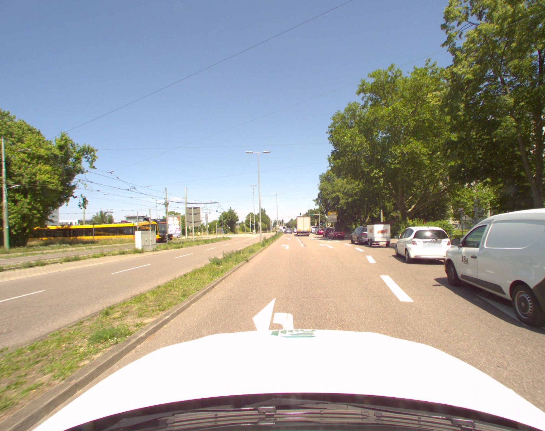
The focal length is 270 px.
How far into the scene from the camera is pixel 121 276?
10531mm

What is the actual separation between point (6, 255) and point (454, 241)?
27.8 meters

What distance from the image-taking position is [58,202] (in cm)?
3580

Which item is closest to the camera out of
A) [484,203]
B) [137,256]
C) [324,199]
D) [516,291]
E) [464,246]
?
[516,291]

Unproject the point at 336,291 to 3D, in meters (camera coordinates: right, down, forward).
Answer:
(1.54, 1.79, 6.40)

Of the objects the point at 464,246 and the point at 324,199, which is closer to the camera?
the point at 464,246

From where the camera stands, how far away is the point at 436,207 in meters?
43.7

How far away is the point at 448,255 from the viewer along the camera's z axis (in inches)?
266

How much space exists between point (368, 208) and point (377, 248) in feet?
103

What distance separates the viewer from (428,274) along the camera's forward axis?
26.8 feet

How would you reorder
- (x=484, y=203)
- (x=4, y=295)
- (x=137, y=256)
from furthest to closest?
(x=484, y=203) > (x=137, y=256) > (x=4, y=295)

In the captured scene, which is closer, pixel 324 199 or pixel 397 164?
pixel 397 164

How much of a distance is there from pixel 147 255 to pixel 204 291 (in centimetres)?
1604

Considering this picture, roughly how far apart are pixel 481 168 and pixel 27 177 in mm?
39542

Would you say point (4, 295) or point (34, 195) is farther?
point (34, 195)

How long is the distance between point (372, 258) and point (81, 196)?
132 ft

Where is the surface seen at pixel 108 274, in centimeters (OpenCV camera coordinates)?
(-653, 234, 1142)

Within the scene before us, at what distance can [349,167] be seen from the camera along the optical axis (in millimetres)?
31504

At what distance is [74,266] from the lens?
48.8 feet

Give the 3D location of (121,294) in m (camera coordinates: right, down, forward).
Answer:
(-3.78, 1.97, 7.14)

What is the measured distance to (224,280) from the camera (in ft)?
27.0

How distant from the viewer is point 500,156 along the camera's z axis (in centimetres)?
1883

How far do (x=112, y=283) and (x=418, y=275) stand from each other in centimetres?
954
